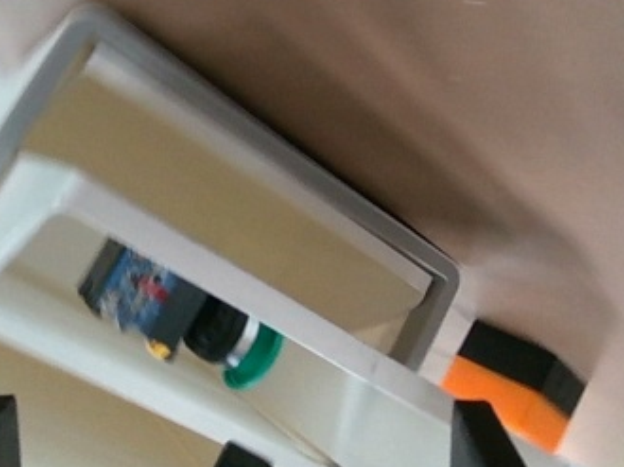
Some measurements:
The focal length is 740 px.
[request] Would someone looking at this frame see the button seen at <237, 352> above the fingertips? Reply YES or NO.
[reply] YES
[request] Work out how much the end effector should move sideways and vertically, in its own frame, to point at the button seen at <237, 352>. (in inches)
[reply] 0.5in to the left, then 2.1in down
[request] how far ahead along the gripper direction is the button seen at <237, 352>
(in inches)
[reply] 8.1in
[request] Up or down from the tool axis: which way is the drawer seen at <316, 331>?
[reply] down
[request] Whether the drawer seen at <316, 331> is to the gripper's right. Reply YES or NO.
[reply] YES
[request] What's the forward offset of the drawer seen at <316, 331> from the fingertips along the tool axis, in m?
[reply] 0.141m
